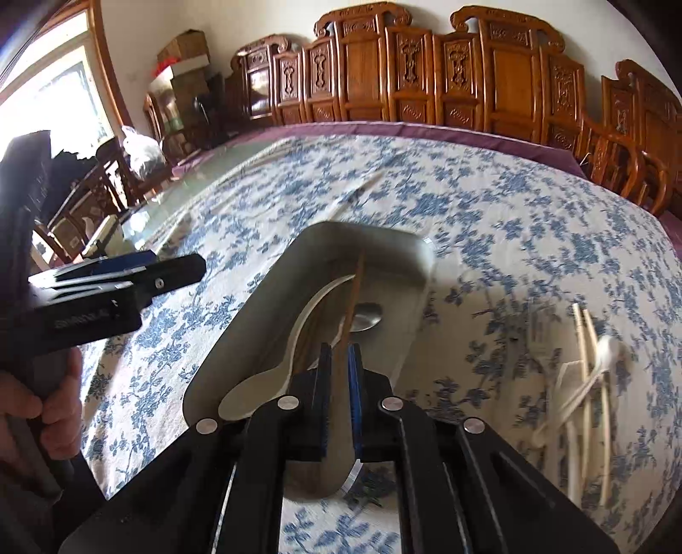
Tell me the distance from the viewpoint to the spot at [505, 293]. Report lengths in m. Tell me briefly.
Along the camera's viewing axis, the spot at [505, 293] is 0.217 metres out.
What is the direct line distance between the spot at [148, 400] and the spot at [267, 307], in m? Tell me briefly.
As the crow flies, the spot at [148, 400] to the spot at [267, 307] is 0.170 metres.
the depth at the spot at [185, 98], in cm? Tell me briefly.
The spot at [185, 98] is at a depth of 119.9 centimetres.
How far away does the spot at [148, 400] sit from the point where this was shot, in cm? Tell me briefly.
The spot at [148, 400] appears at a camera distance of 19.8 centimetres.
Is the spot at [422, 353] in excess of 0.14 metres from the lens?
yes
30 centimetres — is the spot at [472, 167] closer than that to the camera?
no
